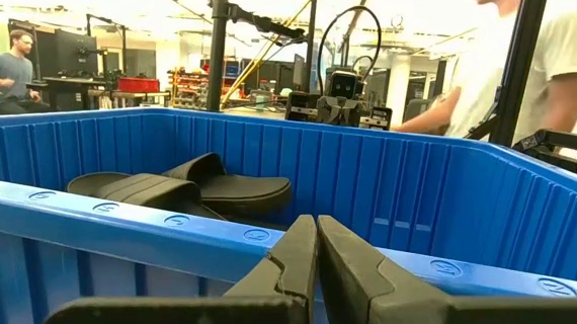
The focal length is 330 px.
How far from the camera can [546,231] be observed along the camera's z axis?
0.275 m

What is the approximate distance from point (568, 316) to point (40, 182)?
0.478 m

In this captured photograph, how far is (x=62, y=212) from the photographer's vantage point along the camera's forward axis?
5.34 inches

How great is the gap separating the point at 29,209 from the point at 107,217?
3.8 cm

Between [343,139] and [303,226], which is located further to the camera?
[343,139]

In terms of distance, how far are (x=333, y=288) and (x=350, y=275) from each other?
0.016 metres

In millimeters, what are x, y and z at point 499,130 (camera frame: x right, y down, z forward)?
(432, -65, 671)

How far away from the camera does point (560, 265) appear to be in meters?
0.246

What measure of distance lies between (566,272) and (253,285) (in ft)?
0.924

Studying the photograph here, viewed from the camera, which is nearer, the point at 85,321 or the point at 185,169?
the point at 85,321

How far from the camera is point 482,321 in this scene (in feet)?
0.114

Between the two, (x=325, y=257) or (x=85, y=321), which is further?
(x=325, y=257)

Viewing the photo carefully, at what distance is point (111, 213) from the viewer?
0.444 feet

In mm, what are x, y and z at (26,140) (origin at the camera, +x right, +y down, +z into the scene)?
(-293, -24, 362)

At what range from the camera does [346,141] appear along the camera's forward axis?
0.515m

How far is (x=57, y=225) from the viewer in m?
0.137

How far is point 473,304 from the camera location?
3.5 cm
